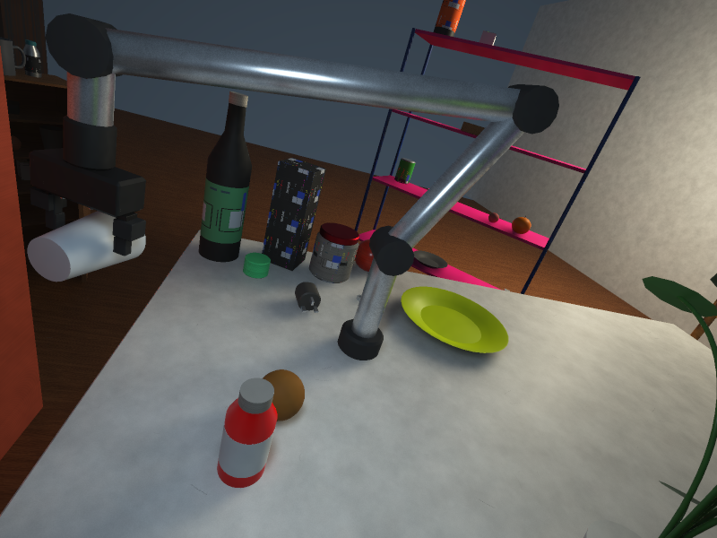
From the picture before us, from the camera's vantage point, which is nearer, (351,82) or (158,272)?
(351,82)

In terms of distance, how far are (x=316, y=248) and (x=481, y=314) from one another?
0.38 metres

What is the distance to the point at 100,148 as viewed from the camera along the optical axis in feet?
1.31

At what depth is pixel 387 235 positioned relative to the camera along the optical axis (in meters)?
0.51

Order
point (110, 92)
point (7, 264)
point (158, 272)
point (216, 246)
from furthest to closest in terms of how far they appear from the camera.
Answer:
point (158, 272)
point (7, 264)
point (216, 246)
point (110, 92)

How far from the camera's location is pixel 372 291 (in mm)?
536

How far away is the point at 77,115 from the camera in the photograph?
1.247 ft

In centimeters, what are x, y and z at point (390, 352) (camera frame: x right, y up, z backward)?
(5.2, -13.7, -61.2)

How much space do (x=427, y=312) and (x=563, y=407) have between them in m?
0.28

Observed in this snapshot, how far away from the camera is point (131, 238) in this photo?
1.424 feet

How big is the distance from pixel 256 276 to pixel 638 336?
964mm

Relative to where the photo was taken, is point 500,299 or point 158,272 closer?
point 500,299

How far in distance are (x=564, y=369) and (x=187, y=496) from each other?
2.182 ft

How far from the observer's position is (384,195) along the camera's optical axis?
6.462 feet

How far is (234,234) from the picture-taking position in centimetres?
71.0

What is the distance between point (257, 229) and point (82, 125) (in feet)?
6.82

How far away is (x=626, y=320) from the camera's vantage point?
3.423ft

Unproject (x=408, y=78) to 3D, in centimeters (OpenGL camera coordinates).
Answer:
(5.5, 21.1, -41.5)

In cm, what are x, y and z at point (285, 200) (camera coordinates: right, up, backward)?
(-14.0, 13.1, -71.4)

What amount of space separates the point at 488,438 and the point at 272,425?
312 millimetres

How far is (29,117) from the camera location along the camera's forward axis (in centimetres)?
138.5

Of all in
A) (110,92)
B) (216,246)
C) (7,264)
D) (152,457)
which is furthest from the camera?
(7,264)

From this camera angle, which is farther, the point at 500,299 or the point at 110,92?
the point at 500,299
